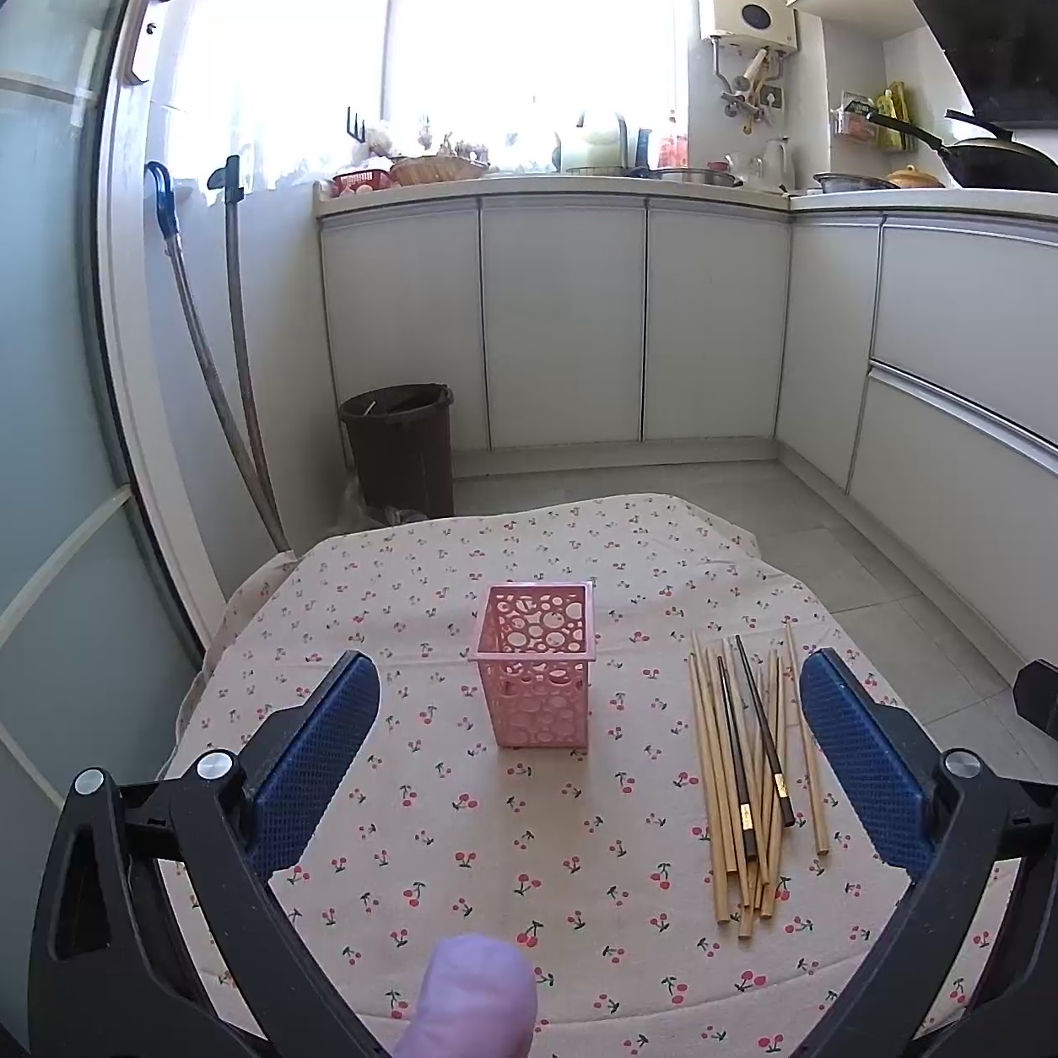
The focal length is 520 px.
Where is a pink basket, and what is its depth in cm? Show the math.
Position in the image: (533, 655)
Edges: (478, 665), (589, 665)
Size in pixels = 589 − 478 = 111 px
Real size ≈ 6.8 cm
Distance from the camera = focal length × real size / size in pixels = 520 × 6.8 / 111 = 31.9 cm
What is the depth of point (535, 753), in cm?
34.5
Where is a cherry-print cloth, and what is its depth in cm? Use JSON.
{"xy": [575, 858], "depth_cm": 26.9}
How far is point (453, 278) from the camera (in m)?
1.12
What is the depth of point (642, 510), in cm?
66.4
